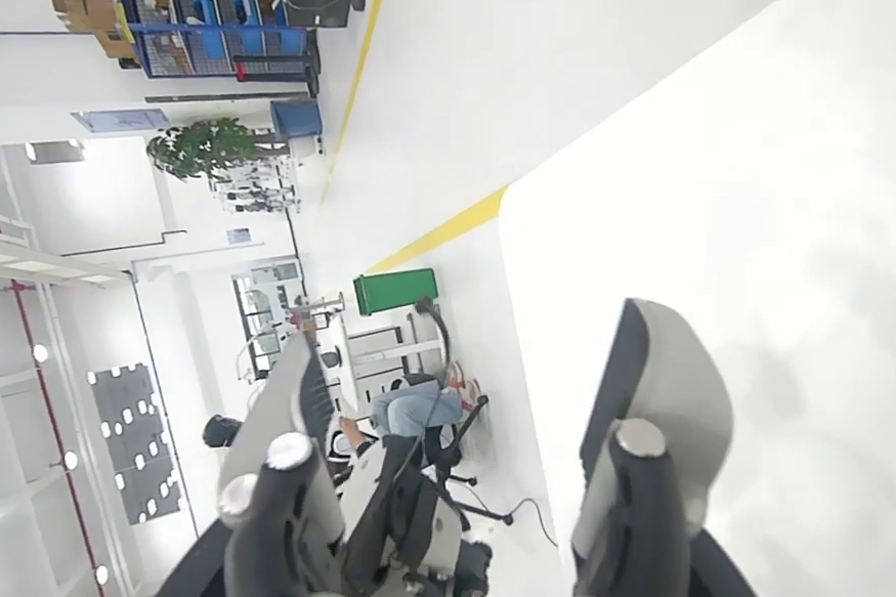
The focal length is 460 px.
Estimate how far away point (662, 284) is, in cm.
30.8
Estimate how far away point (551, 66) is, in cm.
141.7
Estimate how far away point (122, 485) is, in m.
6.02
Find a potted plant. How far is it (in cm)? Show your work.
Position in the image: (205, 148)
Opposite edges: (217, 119), (217, 176)
Size in pixels = 176 − 119 = 57 px
Real size ≈ 58.6 cm
Distance from the camera = focal length × real size / size in pixels = 460 × 58.6 / 57 = 472.9 cm
